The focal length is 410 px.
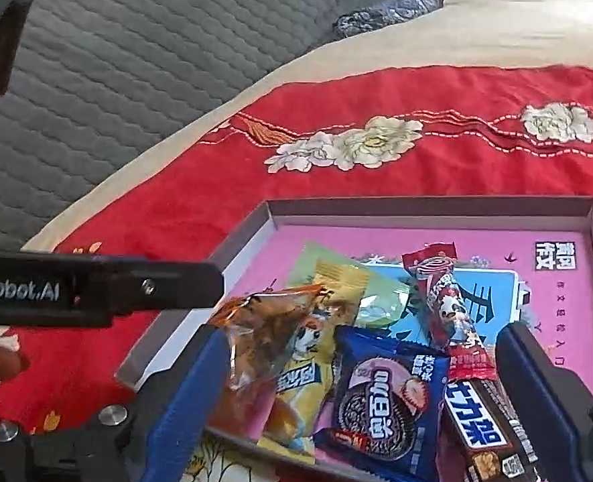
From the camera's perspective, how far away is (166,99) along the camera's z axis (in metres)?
0.836

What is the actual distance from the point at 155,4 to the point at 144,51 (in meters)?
0.126

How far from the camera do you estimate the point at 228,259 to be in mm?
366

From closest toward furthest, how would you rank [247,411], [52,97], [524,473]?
1. [524,473]
2. [247,411]
3. [52,97]

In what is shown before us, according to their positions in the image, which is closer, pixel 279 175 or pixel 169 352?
pixel 169 352

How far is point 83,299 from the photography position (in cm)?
10.8

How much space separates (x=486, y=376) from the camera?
18.8 centimetres

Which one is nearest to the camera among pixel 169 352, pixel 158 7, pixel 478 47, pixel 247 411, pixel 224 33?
pixel 247 411

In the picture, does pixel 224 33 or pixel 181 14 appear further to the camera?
pixel 224 33

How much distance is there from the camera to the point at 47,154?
64.6 centimetres

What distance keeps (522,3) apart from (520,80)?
2.720ft

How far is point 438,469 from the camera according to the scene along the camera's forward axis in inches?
6.53

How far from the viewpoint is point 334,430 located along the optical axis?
0.189m

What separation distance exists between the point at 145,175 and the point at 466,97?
0.522 metres

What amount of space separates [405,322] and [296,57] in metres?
1.069

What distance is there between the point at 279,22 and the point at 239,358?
1.120 metres

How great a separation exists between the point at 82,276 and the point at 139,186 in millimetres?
532

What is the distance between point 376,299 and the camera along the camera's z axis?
273mm

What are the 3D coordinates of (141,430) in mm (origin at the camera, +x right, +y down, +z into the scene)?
(-35, 41, 79)

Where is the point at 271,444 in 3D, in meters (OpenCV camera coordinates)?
(-0.018, 0.113, 0.210)

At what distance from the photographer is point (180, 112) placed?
86.3 cm

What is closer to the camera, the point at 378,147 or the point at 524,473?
the point at 524,473

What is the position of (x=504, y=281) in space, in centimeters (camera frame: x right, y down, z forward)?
(14.3, 3.0, 25.8)
